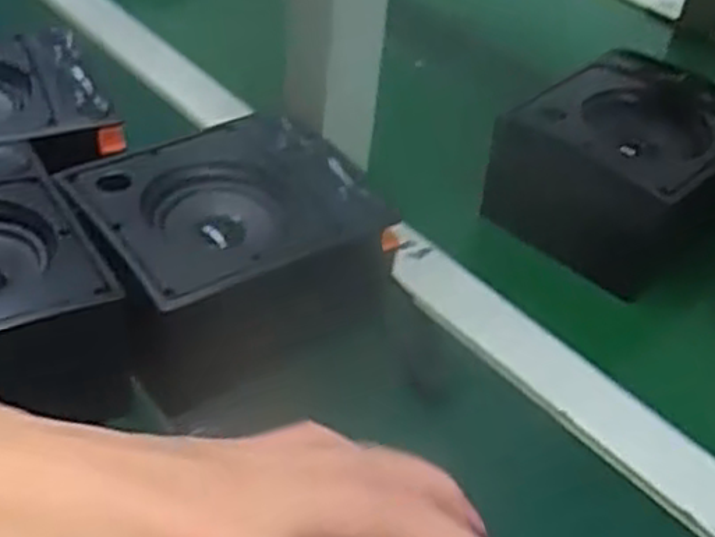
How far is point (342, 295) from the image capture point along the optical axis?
503 mm

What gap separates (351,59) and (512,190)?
138 mm

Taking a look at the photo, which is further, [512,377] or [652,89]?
[652,89]

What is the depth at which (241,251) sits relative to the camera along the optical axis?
1.529 ft

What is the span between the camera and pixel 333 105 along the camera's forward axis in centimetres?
55.1

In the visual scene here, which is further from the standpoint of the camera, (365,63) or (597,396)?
(365,63)

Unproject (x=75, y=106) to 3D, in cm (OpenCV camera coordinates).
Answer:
(-15.8, -9.1, 53.4)

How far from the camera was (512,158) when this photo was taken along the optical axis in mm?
600

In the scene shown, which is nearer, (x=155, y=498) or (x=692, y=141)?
(x=155, y=498)

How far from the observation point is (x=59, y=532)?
25.8 cm

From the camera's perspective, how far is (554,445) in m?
0.483

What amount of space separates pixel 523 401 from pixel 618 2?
53.3cm

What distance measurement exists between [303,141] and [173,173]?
0.242 ft

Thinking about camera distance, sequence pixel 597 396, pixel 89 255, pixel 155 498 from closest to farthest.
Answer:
pixel 155 498 < pixel 89 255 < pixel 597 396

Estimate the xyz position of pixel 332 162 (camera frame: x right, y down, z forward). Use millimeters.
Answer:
(-13, -57, 511)

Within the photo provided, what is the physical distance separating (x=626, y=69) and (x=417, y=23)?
21.7cm

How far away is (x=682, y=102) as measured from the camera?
594 mm

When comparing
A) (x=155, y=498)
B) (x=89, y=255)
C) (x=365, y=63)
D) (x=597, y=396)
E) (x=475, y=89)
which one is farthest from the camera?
(x=475, y=89)

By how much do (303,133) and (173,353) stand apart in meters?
0.140

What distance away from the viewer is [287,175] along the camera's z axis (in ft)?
1.668

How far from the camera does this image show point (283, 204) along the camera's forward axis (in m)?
0.497

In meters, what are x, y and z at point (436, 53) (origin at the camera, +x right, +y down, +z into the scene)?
(0.064, -0.174, 0.776)

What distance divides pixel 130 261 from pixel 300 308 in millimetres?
100
